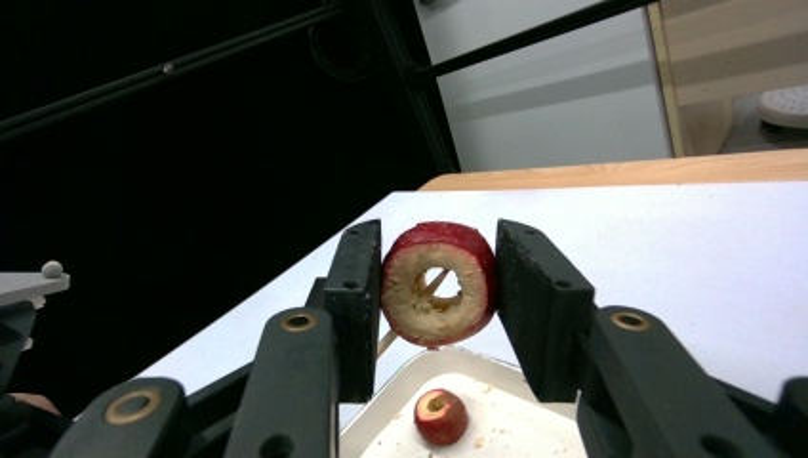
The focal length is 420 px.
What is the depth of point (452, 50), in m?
1.668
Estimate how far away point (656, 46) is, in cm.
126.2
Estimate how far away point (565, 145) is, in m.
1.609
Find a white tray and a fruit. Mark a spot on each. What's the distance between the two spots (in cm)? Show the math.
White tray: at (521, 426), depth ≈ 21.5 cm
Fruit: at (433, 319), depth ≈ 8.6 cm
Gap in the image plane ≈ 10.1 cm
Depth gap = 21.5 − 8.6 = 12.9 cm
Distance = √(gap in the image plane² + depth gap²) = √(10.1² + 12.9²) = 16.4 cm
